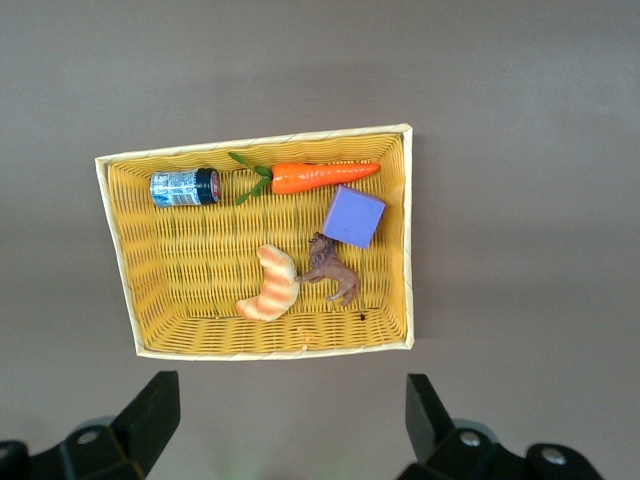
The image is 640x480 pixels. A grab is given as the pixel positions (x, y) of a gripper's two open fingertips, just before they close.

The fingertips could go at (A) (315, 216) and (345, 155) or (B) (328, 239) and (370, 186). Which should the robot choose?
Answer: B

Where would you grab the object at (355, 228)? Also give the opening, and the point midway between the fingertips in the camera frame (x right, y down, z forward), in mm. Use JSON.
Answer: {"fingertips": [[323, 203], [381, 226]], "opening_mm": 82, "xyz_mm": [40, -34, 509]}

